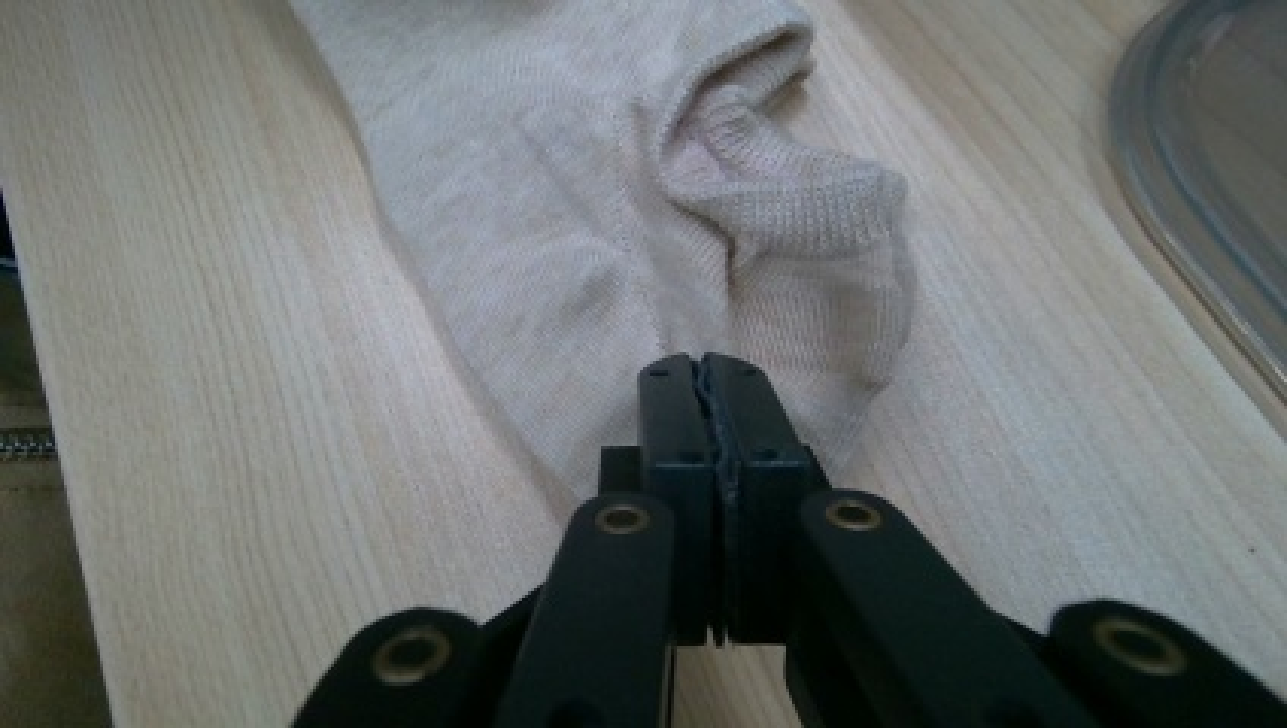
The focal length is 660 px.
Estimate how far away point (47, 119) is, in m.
0.145
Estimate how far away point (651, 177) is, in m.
0.112
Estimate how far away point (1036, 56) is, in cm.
13.0
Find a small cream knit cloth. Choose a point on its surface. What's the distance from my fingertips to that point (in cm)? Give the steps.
Where the fingertips would meet: pixel (694, 402), depth ≈ 11.2 cm
Small cream knit cloth: pixel (626, 229), depth ≈ 11.2 cm
Forward = object depth − fingertip depth = 11.2 − 11.2 = 0.0 cm
Right of the fingertips ≈ -1.1 cm
Down from the fingertips ≈ -2.9 cm
Distance = √(forward² + right² + down²) = √(0.0² + (-1.1)² + (-2.9)²) = 3.1 cm
